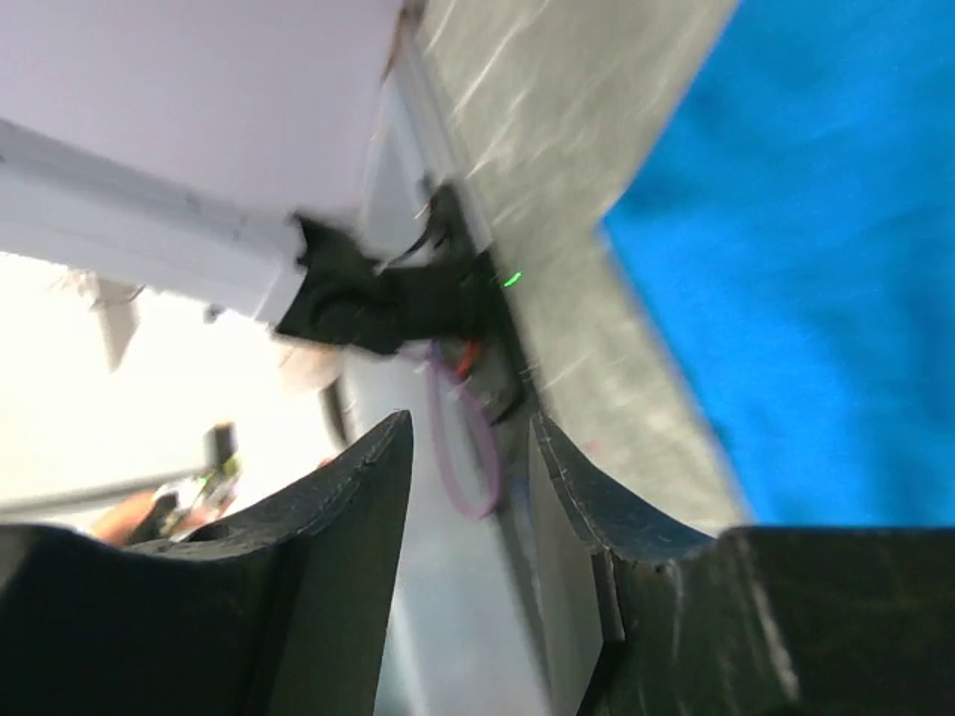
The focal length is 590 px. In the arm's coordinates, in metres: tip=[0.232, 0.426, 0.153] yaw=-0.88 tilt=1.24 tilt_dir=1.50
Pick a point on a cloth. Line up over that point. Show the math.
Cloth: pixel (781, 231)
Where the gripper would land: (820, 382)
Gap right in the image ≈ -0.021 m
Gap up in the image ≈ 0.052 m
Image right, in the arm's axes = (cos(yaw), sin(yaw)) = (cos(-0.88), sin(-0.88)) = (0.637, -0.771)
Image up, in the arm's axes = (-sin(yaw), cos(yaw)) = (0.771, 0.637)
Move = gap right × image right + gap up × image up = -0.021 × (0.637, -0.771) + 0.052 × (0.771, 0.637) = (0.027, 0.049) m
Goal = tip + move = (0.232, 0.426) + (0.027, 0.049) = (0.259, 0.475) m
Distance to move = √(0.027² + 0.049²) = 0.056 m
Lined up already (within 0.02 m)? 0.056 ≥ 0.02, so no
